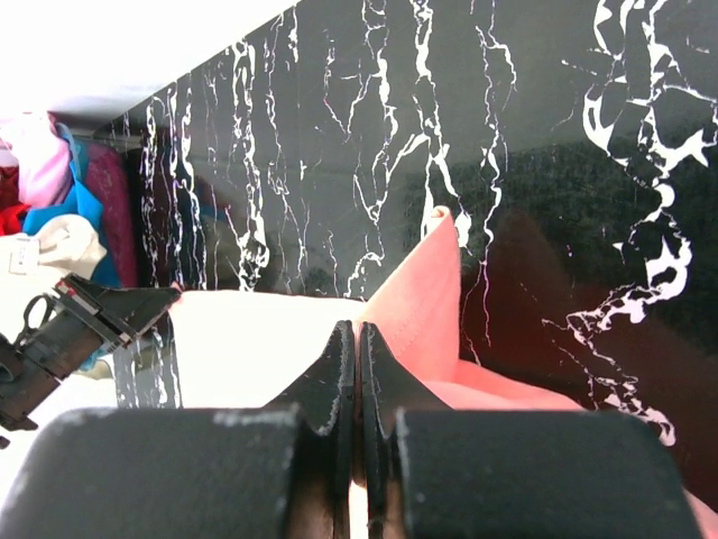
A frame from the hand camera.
depth reading for pixel (x=532, y=160)	22.7 cm
relative depth pixel (x=236, y=165) wrt pixel (x=696, y=192)	25.5 cm
pixel (x=285, y=257) → pixel (x=162, y=83) length	31.0 cm
straight-line distance pixel (x=698, y=267) to pixel (x=696, y=192)	3.1 cm
pixel (x=285, y=257) range from camera	39.0 cm
